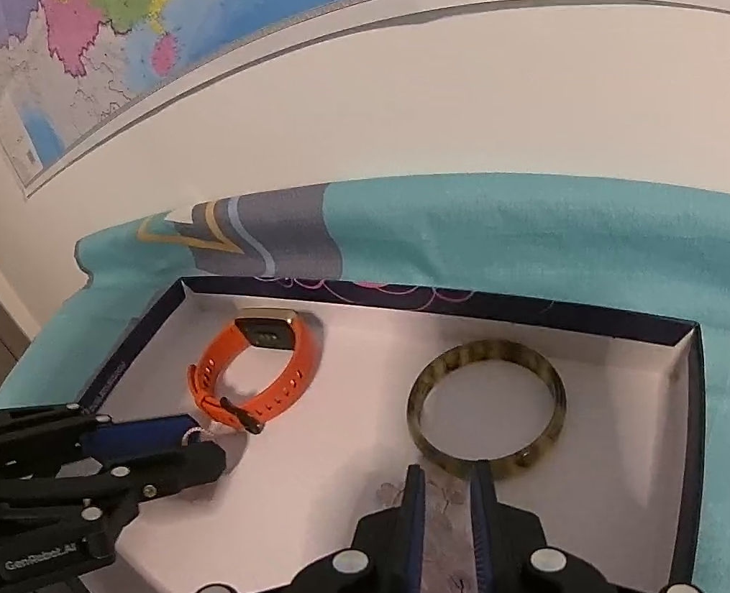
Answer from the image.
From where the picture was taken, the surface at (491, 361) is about 180 millimetres away.
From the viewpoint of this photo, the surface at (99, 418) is 176 millimetres away.
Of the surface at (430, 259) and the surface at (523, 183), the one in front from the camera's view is the surface at (523, 183).
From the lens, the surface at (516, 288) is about 237 millimetres away.
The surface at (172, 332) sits 279 millimetres from the camera.
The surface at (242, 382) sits 225 millimetres from the camera.
